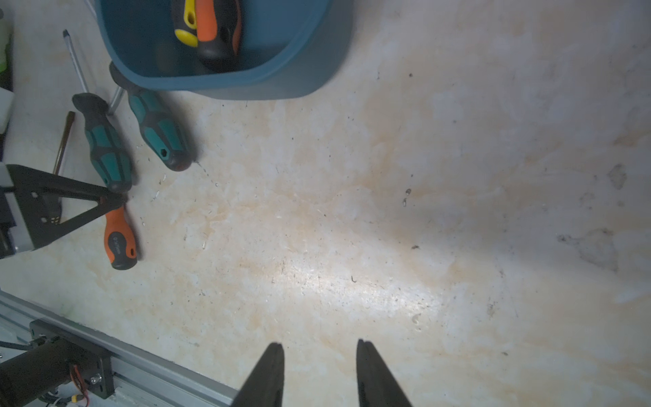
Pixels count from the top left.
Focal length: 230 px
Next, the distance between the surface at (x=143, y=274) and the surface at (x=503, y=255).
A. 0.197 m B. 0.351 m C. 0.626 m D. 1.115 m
B
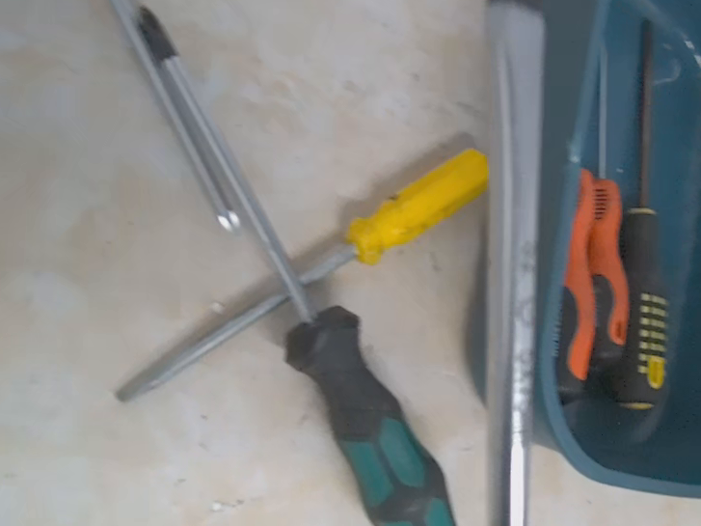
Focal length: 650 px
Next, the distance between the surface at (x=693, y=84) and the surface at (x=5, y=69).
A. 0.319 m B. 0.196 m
A
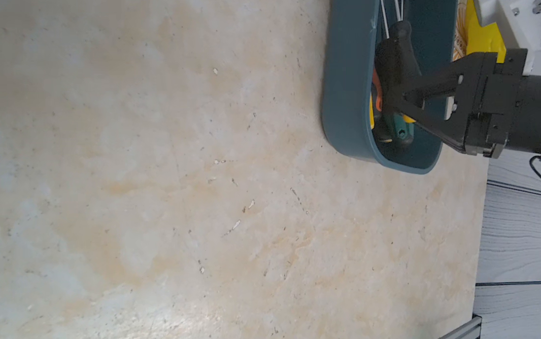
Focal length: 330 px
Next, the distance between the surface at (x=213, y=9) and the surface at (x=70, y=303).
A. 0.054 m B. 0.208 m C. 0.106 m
B
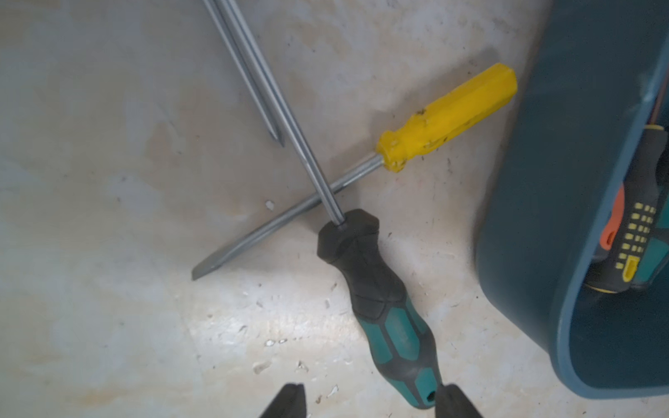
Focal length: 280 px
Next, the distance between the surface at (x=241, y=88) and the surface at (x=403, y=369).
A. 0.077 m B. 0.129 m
B
